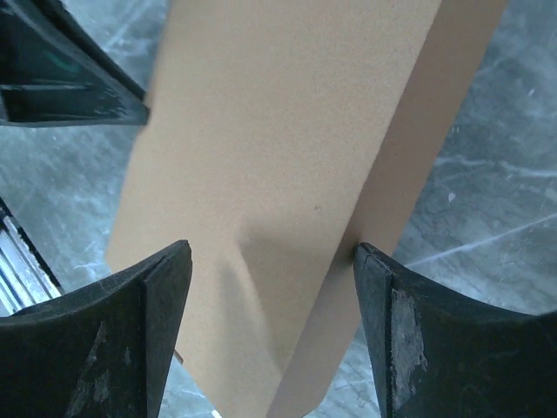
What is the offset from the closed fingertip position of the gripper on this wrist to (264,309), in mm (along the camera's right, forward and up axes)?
(-6, 6, -30)

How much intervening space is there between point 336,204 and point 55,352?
101 mm

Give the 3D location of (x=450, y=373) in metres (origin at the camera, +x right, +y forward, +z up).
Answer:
(0.031, 0.064, -0.031)

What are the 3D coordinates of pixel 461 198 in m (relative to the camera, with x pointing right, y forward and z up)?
(0.114, 0.220, 0.005)

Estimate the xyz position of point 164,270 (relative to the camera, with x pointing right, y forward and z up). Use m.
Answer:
(-0.042, 0.118, -0.022)

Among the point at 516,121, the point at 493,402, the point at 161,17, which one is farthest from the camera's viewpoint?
the point at 161,17

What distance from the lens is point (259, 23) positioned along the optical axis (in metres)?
0.17

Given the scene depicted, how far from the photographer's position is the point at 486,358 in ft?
0.18

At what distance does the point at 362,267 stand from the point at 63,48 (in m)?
0.20

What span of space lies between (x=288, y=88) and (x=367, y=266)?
0.09m

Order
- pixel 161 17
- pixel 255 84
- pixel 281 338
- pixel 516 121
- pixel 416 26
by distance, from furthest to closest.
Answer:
pixel 161 17
pixel 516 121
pixel 255 84
pixel 281 338
pixel 416 26

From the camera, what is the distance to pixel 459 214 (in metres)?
0.22

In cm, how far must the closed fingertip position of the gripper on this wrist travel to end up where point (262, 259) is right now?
1.5

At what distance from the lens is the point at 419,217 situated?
0.23 metres

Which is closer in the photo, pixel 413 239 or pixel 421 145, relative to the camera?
pixel 421 145

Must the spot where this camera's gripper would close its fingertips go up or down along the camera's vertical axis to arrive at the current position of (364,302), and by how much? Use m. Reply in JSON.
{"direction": "down", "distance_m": 0.019}

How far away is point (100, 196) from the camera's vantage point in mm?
341

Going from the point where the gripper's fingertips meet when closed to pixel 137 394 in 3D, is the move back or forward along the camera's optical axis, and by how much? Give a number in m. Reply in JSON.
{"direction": "back", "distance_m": 0.053}

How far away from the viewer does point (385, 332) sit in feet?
0.34

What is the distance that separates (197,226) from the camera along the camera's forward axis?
0.634ft

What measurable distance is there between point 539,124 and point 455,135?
45mm

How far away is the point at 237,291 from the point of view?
0.17 metres

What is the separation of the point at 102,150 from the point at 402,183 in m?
0.30

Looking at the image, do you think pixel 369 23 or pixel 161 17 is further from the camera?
pixel 161 17

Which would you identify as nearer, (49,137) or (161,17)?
(161,17)

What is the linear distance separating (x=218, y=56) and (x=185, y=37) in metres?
0.04

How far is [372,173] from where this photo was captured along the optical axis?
0.13m
